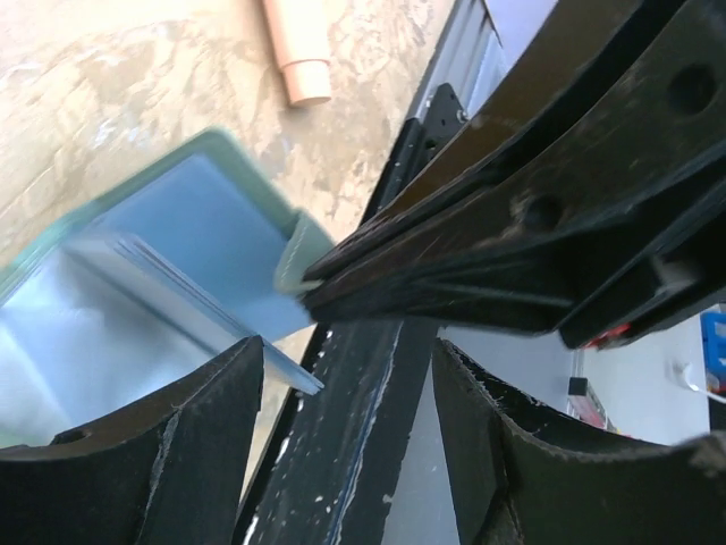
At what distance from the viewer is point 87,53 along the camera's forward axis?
0.179 m

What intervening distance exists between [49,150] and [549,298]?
0.607 feet

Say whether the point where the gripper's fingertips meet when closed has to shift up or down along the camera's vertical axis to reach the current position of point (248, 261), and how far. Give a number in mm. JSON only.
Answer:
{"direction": "up", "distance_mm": 30}

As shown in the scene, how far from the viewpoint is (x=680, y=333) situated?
2.342 metres

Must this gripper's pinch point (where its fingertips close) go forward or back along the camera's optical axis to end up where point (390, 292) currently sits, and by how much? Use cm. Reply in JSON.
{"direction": "back", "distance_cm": 1.8}

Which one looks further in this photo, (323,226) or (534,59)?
(323,226)

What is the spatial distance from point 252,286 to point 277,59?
0.529 feet

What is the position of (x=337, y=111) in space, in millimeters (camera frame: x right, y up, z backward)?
(-23, 114, -306)

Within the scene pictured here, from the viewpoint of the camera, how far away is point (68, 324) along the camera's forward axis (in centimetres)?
16.5

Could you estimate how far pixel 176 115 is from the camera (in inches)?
8.21

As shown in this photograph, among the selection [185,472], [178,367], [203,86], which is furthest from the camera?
[203,86]

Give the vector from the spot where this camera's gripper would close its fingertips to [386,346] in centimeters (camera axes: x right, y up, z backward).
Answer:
(2.0, -2.6, -17.0)

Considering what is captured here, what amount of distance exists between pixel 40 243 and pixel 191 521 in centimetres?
12.8

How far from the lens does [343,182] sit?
305mm

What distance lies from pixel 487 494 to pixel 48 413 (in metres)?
0.155

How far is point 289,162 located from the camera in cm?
26.5

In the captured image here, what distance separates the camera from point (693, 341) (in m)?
2.302

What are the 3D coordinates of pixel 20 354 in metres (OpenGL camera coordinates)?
(-0.122, -0.027, -0.153)

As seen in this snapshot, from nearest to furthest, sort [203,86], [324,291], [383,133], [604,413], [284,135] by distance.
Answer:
[324,291] < [203,86] < [284,135] < [383,133] < [604,413]

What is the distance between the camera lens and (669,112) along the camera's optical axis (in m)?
0.072

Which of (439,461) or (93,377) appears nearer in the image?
(93,377)

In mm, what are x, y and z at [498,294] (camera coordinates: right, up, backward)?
(37, -5, -126)

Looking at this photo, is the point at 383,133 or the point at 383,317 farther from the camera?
the point at 383,133

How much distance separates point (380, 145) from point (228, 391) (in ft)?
0.893

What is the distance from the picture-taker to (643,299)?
0.106 m

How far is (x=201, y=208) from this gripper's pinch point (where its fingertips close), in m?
0.069

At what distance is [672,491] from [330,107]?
0.981 feet
